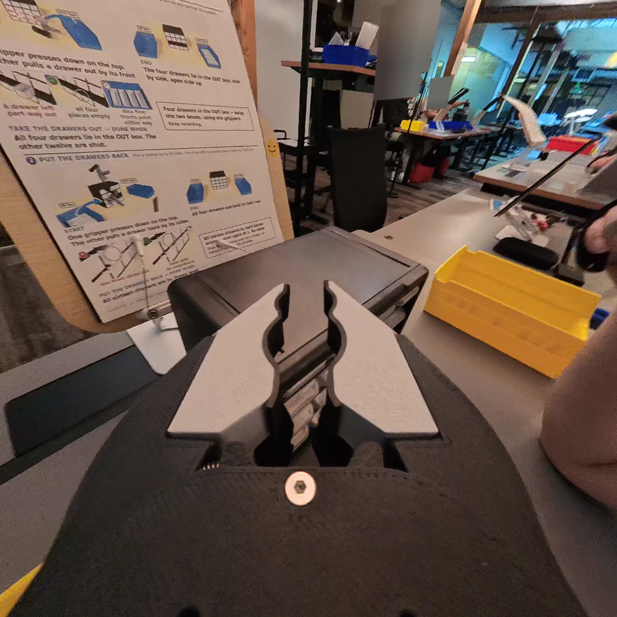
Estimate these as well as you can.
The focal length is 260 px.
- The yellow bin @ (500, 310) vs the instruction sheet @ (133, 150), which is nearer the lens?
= instruction sheet
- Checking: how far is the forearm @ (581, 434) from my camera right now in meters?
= 0.314
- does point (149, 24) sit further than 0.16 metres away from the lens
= Yes
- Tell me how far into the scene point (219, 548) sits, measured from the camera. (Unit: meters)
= 0.043
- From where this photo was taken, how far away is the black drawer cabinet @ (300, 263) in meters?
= 0.301
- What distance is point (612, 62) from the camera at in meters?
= 4.580
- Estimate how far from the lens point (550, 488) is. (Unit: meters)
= 0.344
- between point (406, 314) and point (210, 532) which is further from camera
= point (406, 314)
